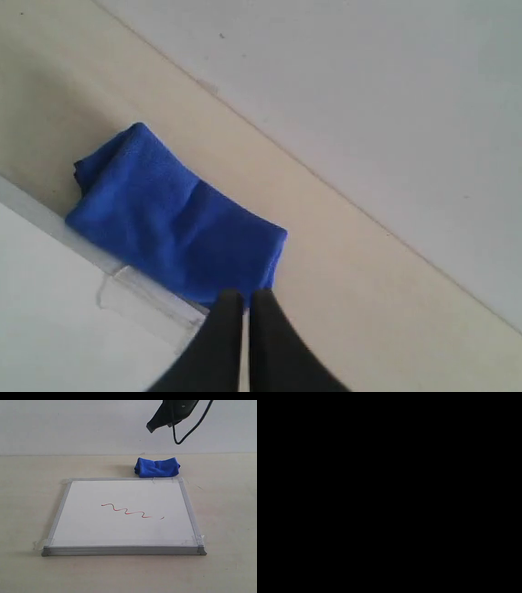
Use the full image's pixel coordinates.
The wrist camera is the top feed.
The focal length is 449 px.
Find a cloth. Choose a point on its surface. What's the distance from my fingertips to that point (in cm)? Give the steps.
Where the fingertips would meet: at (251, 320), depth ≈ 12.0 cm
Cloth: at (178, 224), depth ≈ 32.0 cm
Forward = object depth - fingertip depth = 32.0 - 12.0 = 20.0 cm
Right of the fingertips ≈ -5.3 cm
Down from the fingertips ≈ -1.5 cm
Total distance = sqrt(forward^2 + right^2 + down^2) = sqrt(20.0^2 + (-5.3)^2 + (-1.5)^2) = 20.7 cm
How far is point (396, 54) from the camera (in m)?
0.272
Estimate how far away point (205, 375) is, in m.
0.076
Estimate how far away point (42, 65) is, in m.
0.345
